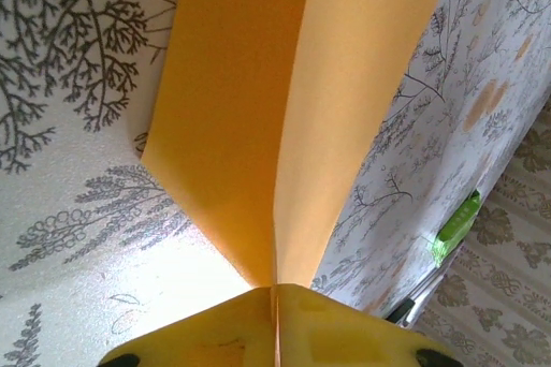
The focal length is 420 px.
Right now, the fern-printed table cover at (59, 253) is 0.05m from the gripper tips.
